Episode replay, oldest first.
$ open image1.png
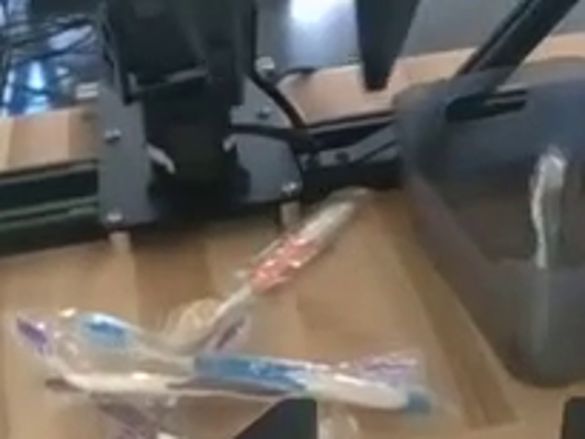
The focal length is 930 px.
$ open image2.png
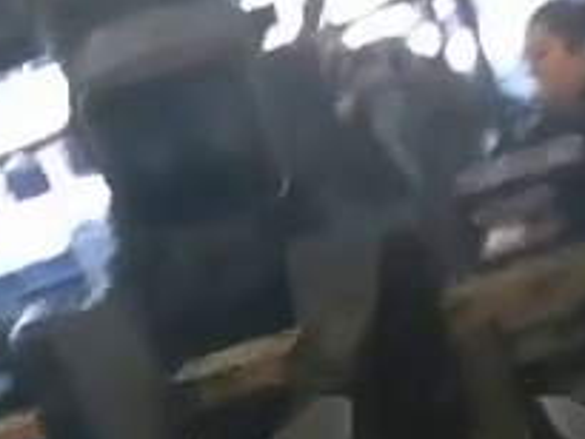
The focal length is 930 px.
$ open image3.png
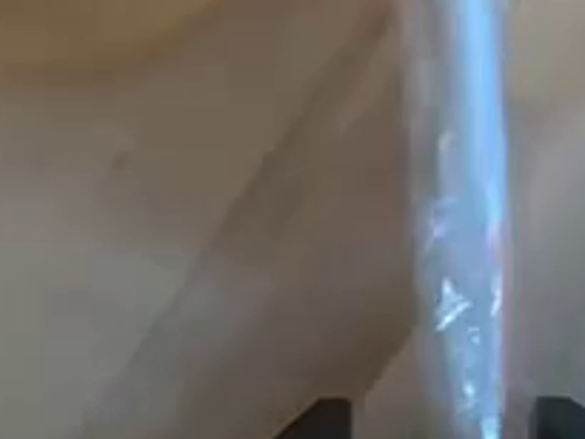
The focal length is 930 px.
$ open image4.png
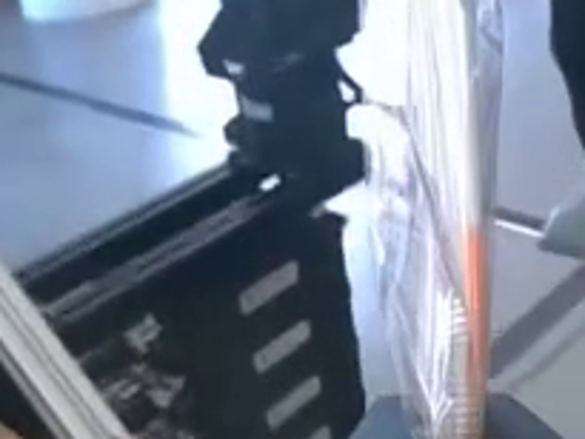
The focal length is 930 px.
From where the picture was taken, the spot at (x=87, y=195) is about one hundred eight inches away.
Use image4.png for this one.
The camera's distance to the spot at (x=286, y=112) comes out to twenty-two inches.
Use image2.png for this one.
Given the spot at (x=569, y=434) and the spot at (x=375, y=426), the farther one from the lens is the spot at (x=375, y=426).
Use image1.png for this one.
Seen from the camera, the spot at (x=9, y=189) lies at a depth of twenty-five inches.
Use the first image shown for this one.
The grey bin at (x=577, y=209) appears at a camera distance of twenty-two inches.
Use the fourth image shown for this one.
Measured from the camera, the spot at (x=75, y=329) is eighteen inches away.
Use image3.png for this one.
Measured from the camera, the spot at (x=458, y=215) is five inches away.
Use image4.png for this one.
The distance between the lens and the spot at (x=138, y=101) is one hundred thirty-two inches.
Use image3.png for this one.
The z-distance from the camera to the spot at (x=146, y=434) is four inches.
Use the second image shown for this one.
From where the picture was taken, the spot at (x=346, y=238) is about eight inches away.
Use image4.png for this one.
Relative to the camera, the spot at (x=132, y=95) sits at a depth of one hundred thirty-five inches.
